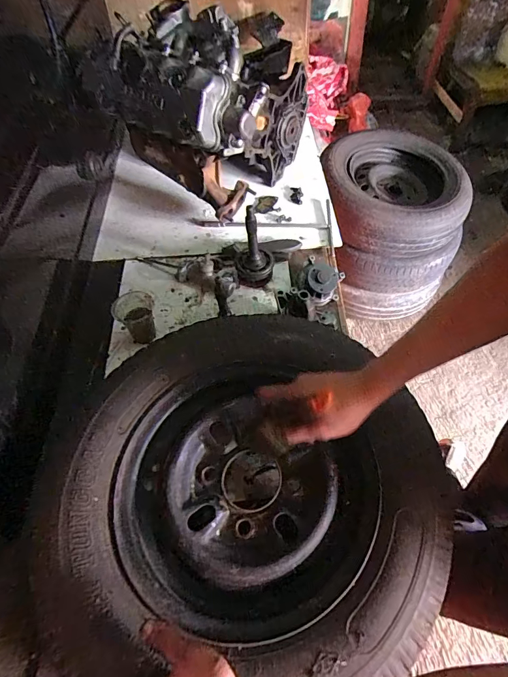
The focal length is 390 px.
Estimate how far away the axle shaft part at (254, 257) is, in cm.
78.9
